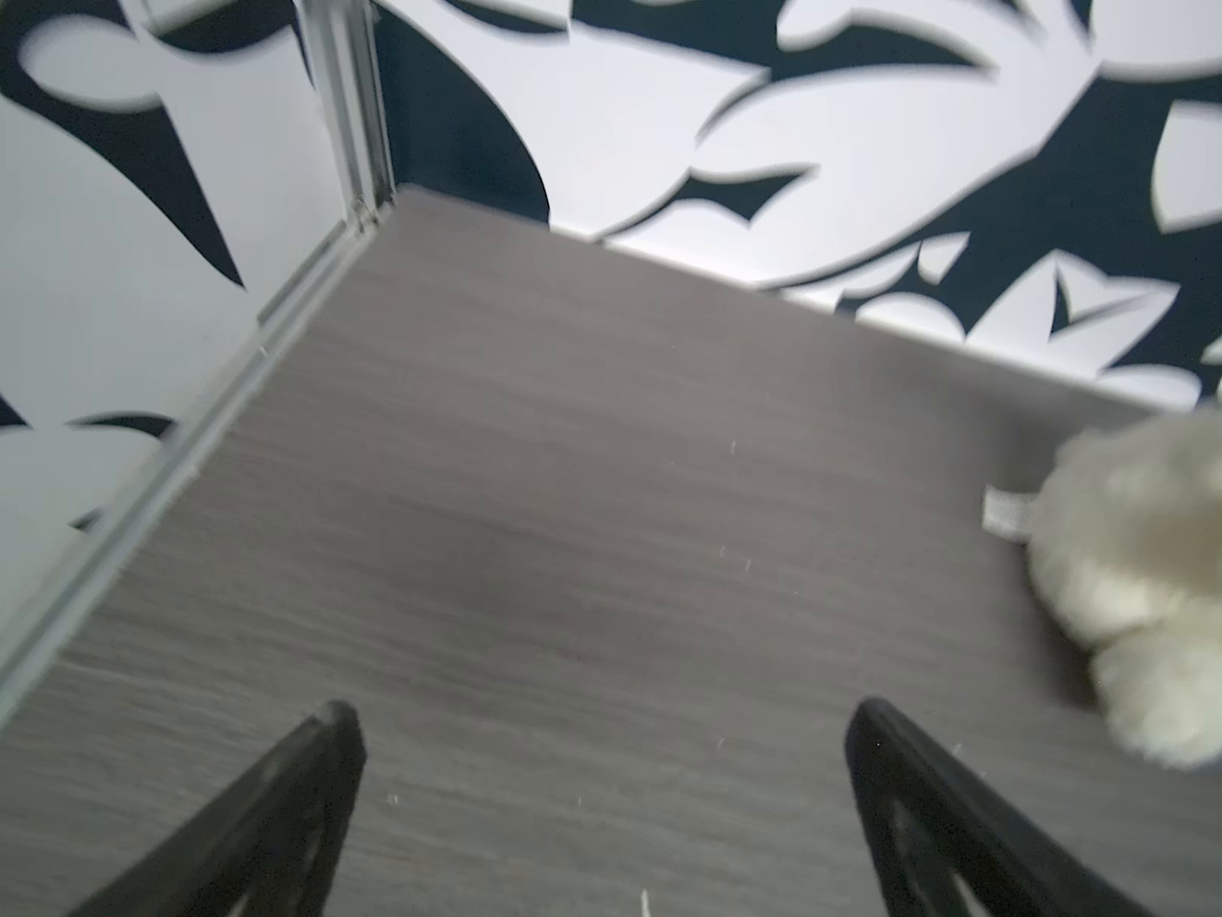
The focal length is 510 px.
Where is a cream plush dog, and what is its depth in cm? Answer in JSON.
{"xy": [1174, 507], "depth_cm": 23.4}
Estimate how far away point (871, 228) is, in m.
0.405
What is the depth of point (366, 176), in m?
0.400
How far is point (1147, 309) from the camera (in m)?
0.410
